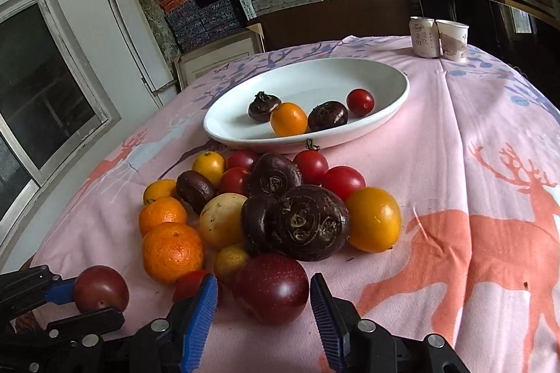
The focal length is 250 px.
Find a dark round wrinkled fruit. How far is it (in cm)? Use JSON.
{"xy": [310, 218], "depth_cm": 11.8}
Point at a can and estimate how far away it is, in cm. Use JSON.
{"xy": [420, 36], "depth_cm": 31.1}
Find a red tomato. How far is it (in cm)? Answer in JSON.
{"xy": [361, 102], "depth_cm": 22.0}
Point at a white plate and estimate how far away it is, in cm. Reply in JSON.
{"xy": [305, 84], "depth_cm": 33.3}
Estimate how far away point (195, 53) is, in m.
1.26
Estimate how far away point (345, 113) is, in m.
0.21
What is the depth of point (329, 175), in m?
0.17
